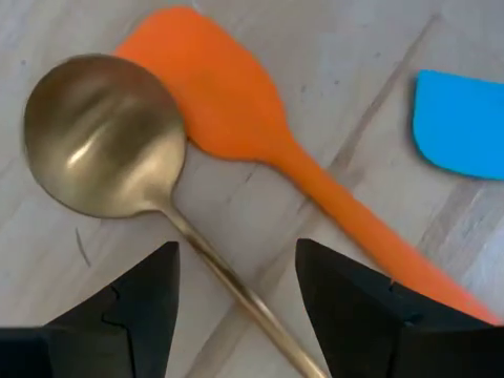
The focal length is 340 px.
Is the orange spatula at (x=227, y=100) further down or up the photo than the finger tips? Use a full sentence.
In the photo, the orange spatula at (x=227, y=100) appears further up.
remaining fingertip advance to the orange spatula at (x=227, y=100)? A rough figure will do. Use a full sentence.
The axial distance from the jaws to the orange spatula at (x=227, y=100) is 3 cm.
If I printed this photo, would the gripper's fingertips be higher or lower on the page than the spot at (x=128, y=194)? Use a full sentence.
The gripper's fingertips are lower in the photo.
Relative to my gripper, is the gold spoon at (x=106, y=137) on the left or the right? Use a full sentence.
In the photo, the gold spoon at (x=106, y=137) is found to the left of the gripper.
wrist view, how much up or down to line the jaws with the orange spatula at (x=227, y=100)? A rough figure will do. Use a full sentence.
To line the gripper up with the orange spatula at (x=227, y=100) in its own frame, it must move 4 cm up.
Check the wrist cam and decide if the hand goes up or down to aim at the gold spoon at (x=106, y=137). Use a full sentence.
To point right at the gold spoon at (x=106, y=137), the image-frame shift for the gripper is up.
